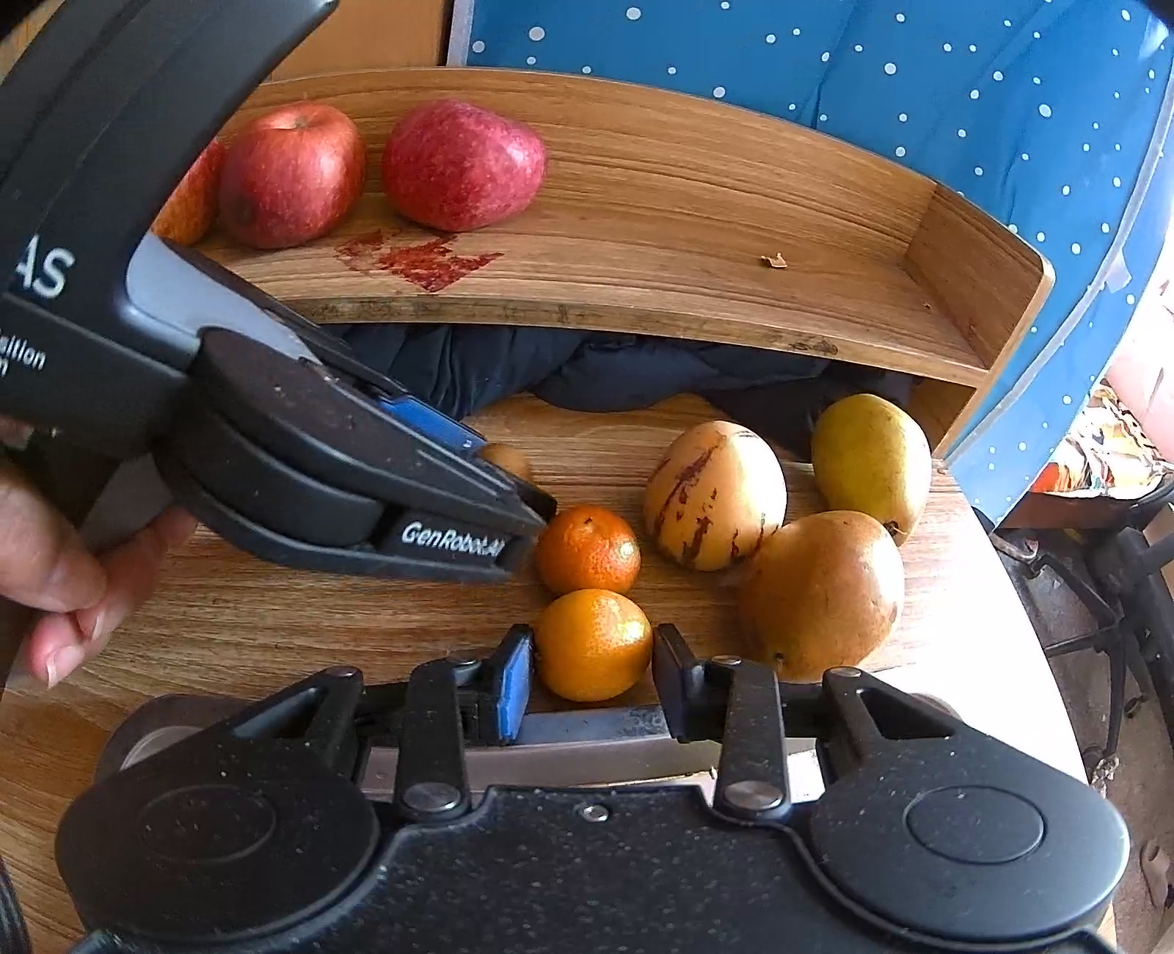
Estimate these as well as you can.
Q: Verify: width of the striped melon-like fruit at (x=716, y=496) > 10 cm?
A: no
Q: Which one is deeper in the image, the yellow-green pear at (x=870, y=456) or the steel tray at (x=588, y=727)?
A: yellow-green pear
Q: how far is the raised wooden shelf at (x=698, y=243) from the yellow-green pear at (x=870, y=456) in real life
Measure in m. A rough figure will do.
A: 0.13
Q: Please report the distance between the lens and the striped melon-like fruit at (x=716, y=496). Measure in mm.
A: 174
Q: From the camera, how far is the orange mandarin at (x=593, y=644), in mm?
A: 145
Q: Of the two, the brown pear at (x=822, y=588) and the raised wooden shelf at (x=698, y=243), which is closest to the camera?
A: brown pear
